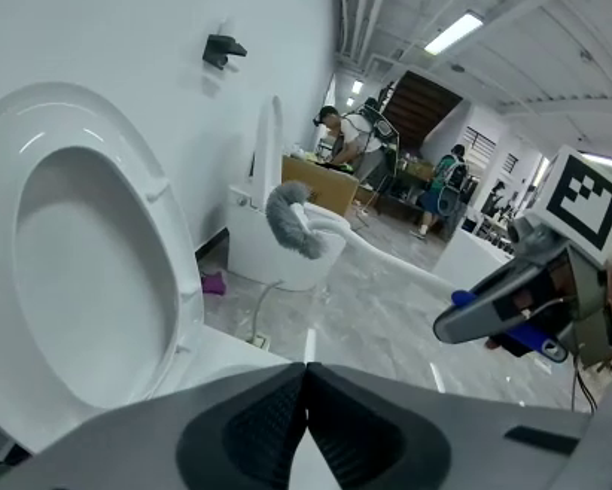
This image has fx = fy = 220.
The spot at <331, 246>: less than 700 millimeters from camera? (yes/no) No.
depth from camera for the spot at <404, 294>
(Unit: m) 1.708 meters.
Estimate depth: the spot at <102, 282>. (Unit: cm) 23.5 centimeters.
